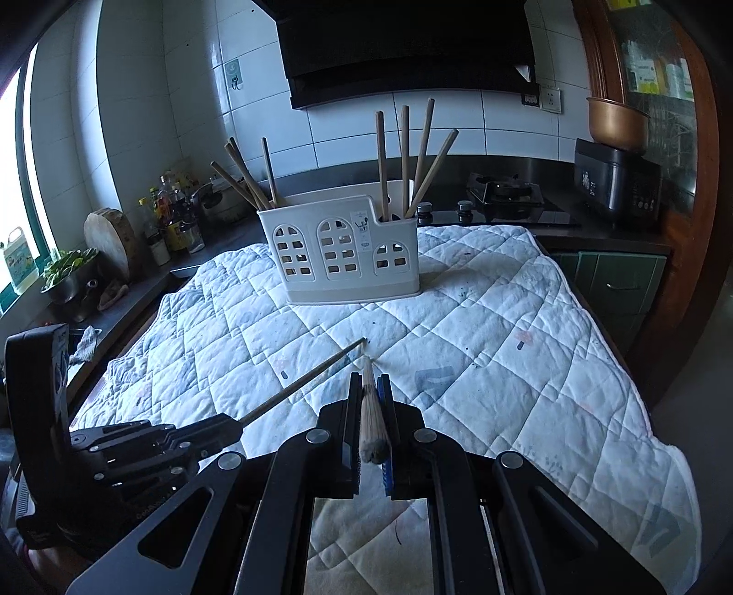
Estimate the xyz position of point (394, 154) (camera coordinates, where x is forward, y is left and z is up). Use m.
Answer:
(0.942, -0.109, 0.589)

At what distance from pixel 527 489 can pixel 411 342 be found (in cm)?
25.1

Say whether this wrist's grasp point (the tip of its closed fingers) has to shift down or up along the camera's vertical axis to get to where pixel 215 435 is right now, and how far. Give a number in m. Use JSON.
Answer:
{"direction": "down", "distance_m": 0.046}

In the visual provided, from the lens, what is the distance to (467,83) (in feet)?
2.214

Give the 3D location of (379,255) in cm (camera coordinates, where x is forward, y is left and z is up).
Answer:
(33.8, -1.7, 6.8)

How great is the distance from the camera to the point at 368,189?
344 mm

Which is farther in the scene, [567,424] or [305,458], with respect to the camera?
[567,424]

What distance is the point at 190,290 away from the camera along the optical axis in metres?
0.499

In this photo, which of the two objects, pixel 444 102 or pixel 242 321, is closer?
pixel 242 321

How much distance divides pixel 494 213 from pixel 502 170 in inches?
16.01

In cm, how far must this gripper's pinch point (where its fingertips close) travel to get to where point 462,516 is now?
8.4

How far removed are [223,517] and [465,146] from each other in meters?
1.140

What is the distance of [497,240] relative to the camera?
46.6 cm

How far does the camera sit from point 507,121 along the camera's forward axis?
0.777 m

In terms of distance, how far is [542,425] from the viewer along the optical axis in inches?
7.51

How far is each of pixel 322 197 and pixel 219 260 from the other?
390mm

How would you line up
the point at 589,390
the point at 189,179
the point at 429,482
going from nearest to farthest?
the point at 429,482
the point at 589,390
the point at 189,179

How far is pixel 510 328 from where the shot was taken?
291 millimetres

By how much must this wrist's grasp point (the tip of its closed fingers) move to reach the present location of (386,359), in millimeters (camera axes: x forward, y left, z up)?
(158, -21, -13)

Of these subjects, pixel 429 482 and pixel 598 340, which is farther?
pixel 598 340

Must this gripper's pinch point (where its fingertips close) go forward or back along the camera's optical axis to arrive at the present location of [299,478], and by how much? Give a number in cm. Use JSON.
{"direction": "back", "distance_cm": 6.8}

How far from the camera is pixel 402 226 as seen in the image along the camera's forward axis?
31.6 cm

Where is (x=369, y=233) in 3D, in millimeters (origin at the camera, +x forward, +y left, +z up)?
(320, -5, 91)

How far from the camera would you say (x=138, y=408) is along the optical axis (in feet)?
0.856

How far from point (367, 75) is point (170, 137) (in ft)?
2.984

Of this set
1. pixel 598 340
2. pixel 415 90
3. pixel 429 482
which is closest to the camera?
pixel 429 482

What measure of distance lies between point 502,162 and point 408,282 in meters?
0.856
